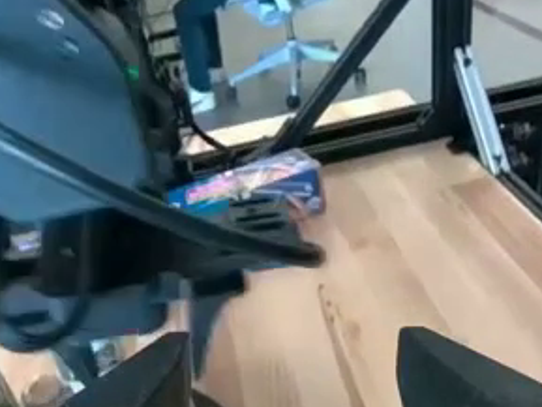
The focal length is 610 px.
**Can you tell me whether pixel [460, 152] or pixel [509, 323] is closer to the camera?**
Pixel [509, 323].

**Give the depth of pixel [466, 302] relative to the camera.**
52.6 centimeters.

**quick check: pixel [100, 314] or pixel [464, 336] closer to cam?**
Pixel [100, 314].

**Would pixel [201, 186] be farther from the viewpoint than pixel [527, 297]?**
Yes.

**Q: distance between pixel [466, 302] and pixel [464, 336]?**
4.3 centimeters.

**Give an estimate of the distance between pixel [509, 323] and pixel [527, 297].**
3.7 centimeters.

